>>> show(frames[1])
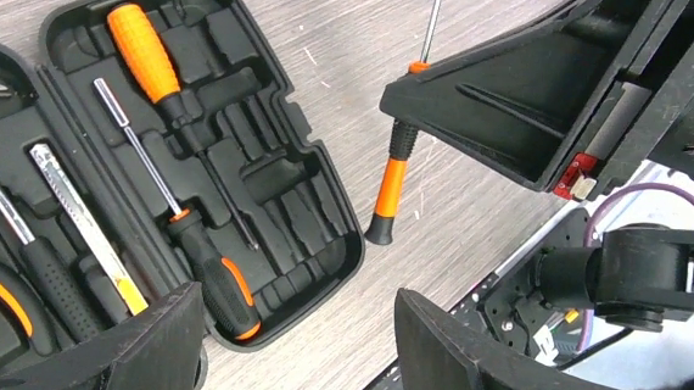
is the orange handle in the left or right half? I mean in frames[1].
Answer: left
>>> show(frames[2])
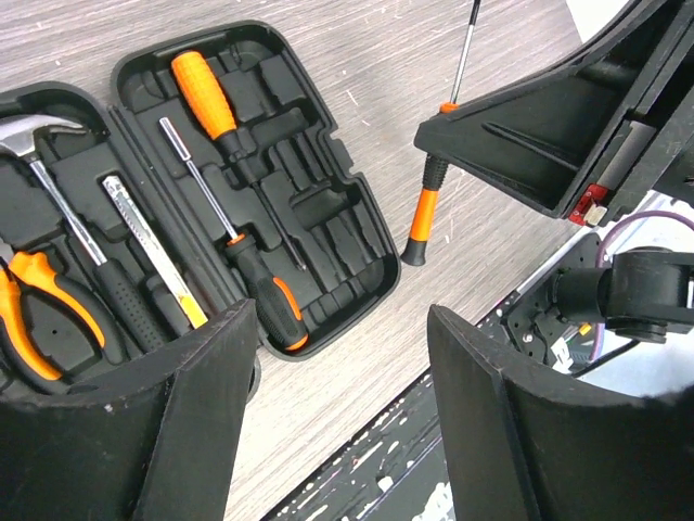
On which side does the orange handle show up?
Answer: left
